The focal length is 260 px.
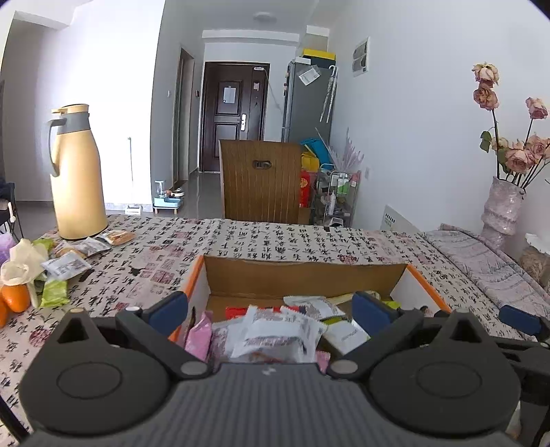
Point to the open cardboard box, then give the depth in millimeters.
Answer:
(301, 274), 365 millimeters

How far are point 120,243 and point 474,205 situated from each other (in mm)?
1155

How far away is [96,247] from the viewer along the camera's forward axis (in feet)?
1.431

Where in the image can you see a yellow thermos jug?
[76, 172]

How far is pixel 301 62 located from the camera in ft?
8.163

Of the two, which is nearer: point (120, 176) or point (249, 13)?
point (120, 176)

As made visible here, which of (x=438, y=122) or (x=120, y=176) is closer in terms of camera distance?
(x=438, y=122)

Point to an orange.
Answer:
(15, 298)

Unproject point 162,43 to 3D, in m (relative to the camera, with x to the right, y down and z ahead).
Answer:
(-1.146, -1.975, 2.006)

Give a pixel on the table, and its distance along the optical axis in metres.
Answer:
(275, 237), 0.585 metres

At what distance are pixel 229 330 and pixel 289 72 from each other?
10.069 ft

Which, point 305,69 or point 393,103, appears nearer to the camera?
point 393,103

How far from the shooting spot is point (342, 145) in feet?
7.956

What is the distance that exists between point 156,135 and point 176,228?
2.403 m

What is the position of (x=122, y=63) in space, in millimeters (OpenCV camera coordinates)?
(-1540, -1726, 1922)

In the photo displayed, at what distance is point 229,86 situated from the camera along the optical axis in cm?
402.6

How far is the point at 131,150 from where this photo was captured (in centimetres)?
232.8

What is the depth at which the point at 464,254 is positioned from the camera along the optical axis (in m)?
0.551

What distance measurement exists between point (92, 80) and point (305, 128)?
2524 mm

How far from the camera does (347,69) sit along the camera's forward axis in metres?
2.162

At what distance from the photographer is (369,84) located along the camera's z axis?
171.5cm
